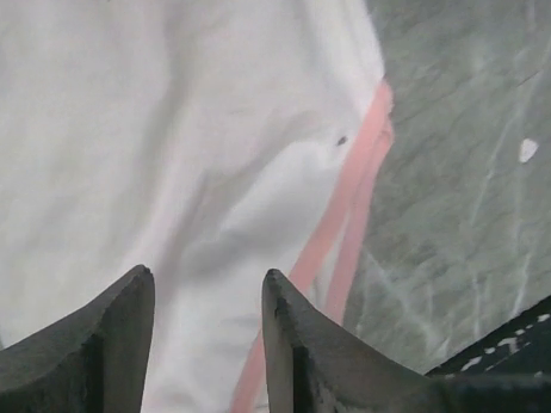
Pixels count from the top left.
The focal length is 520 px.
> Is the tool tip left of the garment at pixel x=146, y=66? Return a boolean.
false
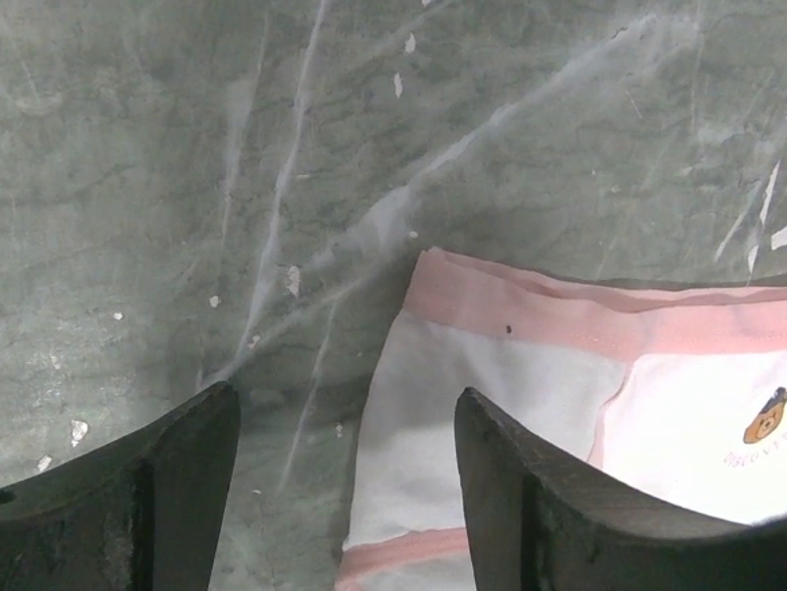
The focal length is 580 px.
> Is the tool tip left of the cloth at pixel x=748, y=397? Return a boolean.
true
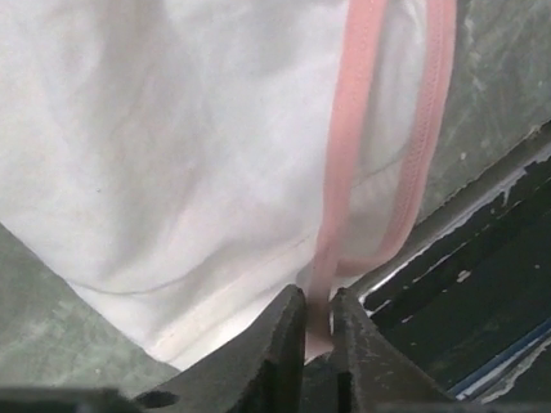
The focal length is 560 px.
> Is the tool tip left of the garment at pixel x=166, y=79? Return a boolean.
false
